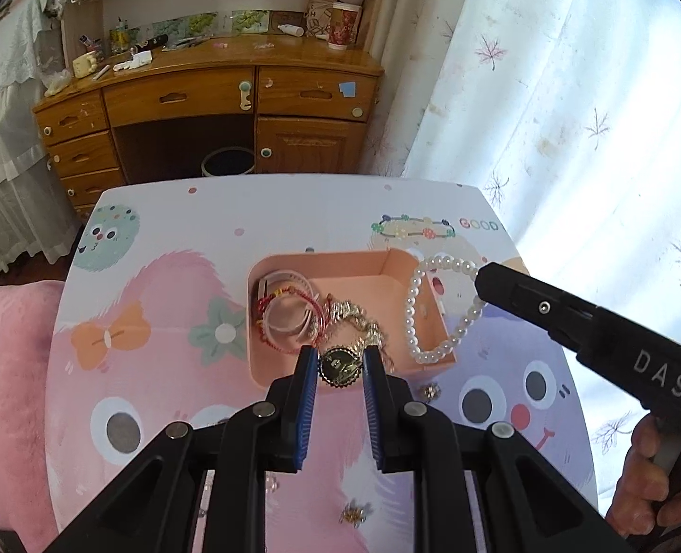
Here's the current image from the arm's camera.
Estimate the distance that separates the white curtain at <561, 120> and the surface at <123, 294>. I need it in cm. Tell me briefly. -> From the white curtain at <561, 120> to the surface at <123, 294> it is 59.2 cm.
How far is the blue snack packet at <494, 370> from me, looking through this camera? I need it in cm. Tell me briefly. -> This photo doesn't show any blue snack packet.
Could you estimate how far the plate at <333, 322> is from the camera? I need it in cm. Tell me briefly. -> I'd need a view that shows the plate, and this one doesn't.
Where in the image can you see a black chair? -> No black chair in view, so I can't say.
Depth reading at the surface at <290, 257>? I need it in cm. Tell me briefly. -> Measured from the camera, the surface at <290, 257> is 27.6 cm away.
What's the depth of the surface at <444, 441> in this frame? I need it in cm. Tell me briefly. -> From the lens, the surface at <444, 441> is about 6.4 cm away.
